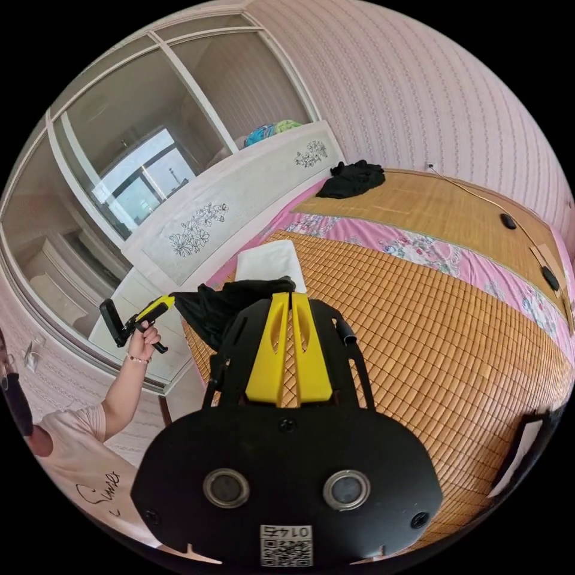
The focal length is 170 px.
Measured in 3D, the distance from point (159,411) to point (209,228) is 1.629 metres.
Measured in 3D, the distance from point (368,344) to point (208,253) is 0.973 metres.
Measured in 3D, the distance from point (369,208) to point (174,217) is 1.094 metres.
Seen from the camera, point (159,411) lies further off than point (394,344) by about 0.654 metres.
